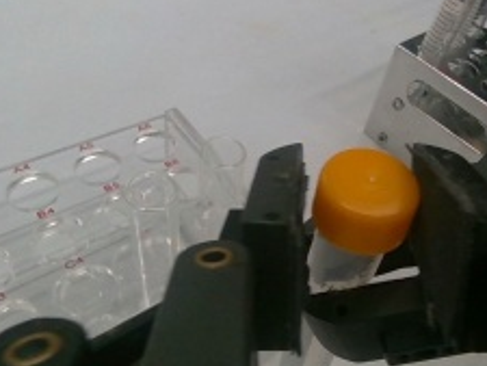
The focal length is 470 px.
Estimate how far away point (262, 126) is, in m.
0.317
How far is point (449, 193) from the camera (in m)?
0.085
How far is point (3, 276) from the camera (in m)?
0.145
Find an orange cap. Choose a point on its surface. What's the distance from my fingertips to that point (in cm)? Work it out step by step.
Where the fingertips would meet: at (352, 204), depth ≈ 11.2 cm
Orange cap: at (364, 204), depth ≈ 9.4 cm
Ahead = object depth - fingertip depth = 9.4 - 11.2 = -1.8 cm
Right of the fingertips ≈ 0.1 cm
Down from the fingertips ≈ -0.1 cm
Total distance = sqrt(ahead^2 + right^2 + down^2) = sqrt((-1.8)^2 + 0.1^2 + (-0.1)^2) = 1.8 cm
